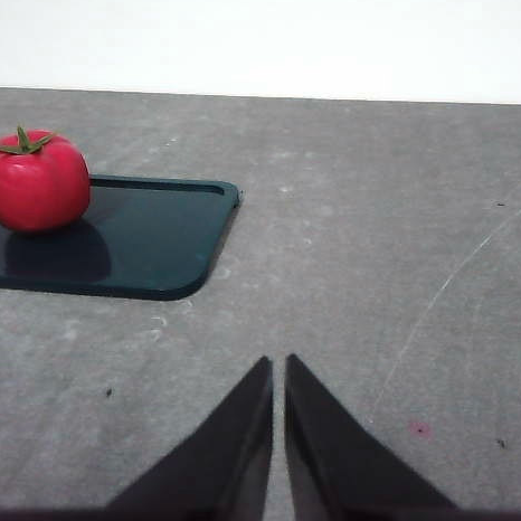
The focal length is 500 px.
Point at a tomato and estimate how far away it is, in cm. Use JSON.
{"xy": [32, 174], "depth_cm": 35.1}
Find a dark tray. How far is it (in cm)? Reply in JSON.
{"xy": [144, 242], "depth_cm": 37.9}
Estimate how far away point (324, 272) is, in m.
0.35
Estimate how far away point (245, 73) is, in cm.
68.3
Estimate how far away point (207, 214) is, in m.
0.41
